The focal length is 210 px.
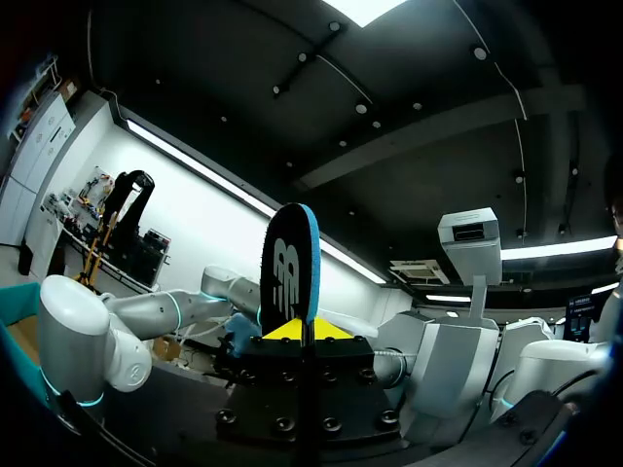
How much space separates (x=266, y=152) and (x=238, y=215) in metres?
1.14

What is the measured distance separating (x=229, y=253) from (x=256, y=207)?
85.8cm

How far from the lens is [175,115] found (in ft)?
7.29

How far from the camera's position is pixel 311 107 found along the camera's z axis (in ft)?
6.84

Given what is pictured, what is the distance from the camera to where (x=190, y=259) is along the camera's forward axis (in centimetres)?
262.0

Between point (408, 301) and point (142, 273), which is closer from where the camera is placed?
point (142, 273)

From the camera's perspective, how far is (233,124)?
8.901 ft

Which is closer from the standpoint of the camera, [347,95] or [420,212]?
[347,95]

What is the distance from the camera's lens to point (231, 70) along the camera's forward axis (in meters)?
1.77

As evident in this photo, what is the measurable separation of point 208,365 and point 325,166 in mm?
3234

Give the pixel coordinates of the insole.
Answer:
[290,276]

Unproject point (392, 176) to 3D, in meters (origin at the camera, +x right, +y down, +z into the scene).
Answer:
(1.170, -0.876, 2.644)

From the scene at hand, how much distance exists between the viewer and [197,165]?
248.8 cm

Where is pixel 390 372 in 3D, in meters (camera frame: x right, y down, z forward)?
(0.211, 0.349, 0.424)

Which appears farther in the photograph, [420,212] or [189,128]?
[420,212]

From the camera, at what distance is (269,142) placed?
114.90 inches

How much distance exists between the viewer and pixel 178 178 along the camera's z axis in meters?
2.62

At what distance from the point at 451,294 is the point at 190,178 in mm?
5640
